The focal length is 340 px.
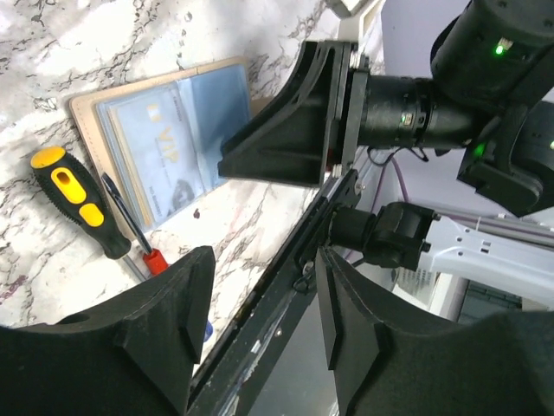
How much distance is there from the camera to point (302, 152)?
25.3cm

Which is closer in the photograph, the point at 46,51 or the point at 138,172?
the point at 46,51

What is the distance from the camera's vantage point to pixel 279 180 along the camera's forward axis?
0.858ft

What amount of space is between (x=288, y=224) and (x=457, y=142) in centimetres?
22.4

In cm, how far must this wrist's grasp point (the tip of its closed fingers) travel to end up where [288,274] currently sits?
32.6

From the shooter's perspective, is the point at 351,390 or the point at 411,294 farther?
the point at 411,294

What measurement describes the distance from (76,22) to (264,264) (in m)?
0.296

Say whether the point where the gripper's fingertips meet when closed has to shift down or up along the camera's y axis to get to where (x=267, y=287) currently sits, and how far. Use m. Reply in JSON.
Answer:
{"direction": "down", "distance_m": 0.077}

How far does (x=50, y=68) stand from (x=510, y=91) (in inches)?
11.15

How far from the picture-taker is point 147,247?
0.249 m

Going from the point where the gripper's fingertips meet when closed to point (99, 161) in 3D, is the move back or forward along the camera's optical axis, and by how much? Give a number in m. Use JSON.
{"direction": "forward", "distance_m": 0.071}

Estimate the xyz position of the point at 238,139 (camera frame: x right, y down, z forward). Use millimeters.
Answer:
(-35, -62, 290)

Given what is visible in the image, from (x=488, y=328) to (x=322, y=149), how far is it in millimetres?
220

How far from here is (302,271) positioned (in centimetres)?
48.8

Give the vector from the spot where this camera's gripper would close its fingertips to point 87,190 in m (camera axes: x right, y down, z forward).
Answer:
(-0.104, -0.032, 0.045)

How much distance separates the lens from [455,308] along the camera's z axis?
7.525 feet

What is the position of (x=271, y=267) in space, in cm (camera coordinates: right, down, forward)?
(-1.1, 7.0, 43.0)

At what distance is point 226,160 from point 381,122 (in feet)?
0.394

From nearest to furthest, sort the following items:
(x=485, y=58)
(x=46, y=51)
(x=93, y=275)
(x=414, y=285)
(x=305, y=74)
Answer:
1. (x=46, y=51)
2. (x=485, y=58)
3. (x=93, y=275)
4. (x=305, y=74)
5. (x=414, y=285)

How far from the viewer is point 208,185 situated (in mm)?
301

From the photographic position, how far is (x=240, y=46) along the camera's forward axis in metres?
0.302

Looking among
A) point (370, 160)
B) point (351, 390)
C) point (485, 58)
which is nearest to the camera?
point (351, 390)

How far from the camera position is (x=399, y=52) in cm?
59.2

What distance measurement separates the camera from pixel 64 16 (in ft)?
0.614

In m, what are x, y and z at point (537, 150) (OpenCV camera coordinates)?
(0.185, -0.044, 0.240)

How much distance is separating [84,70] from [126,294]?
17.2 centimetres
